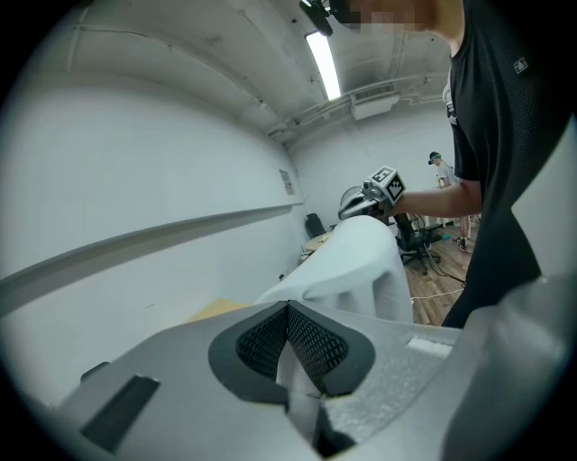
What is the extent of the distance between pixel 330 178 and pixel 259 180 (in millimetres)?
1844

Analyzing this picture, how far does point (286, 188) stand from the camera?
8.652 feet

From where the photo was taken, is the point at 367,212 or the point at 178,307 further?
the point at 178,307

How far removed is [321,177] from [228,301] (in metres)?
3.051

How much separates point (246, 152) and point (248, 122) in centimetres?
77.8

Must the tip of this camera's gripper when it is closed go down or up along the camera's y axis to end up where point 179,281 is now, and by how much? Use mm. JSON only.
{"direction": "down", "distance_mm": 346}

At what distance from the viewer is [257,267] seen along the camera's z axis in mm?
1667

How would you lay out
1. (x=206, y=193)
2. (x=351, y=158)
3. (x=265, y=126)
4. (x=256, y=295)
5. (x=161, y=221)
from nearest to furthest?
1. (x=161, y=221)
2. (x=206, y=193)
3. (x=256, y=295)
4. (x=265, y=126)
5. (x=351, y=158)

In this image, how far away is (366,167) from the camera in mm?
2619

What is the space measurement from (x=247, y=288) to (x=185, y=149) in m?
1.575

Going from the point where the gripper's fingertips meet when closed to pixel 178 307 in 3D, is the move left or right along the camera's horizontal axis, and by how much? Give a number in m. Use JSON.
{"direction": "left", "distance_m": 0.859}

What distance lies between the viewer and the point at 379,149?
241.0 centimetres

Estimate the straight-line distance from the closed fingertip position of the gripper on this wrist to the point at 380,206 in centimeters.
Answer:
32.8

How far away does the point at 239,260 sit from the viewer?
4.769 feet

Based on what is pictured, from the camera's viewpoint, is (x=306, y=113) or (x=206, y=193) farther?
(x=306, y=113)

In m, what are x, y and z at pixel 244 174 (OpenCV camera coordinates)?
(-0.570, -0.740, 1.649)

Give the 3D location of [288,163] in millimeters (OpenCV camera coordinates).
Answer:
(7, -1640, 3095)

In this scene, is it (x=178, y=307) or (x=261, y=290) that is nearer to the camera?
(x=178, y=307)

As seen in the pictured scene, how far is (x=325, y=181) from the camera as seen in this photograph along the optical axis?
3055 millimetres

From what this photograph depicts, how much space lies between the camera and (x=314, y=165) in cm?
306.5

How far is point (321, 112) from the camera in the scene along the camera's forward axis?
228.3 cm

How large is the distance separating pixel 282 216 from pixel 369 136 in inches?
104.59

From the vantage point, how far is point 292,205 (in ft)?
9.319

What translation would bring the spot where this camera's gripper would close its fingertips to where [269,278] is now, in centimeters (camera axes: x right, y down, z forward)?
(-27.8, 60.9, 170.1)

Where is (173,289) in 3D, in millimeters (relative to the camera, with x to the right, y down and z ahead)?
(-880, 450, 811)

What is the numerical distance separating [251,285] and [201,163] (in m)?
1.432

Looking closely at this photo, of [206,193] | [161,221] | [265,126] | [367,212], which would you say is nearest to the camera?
[367,212]
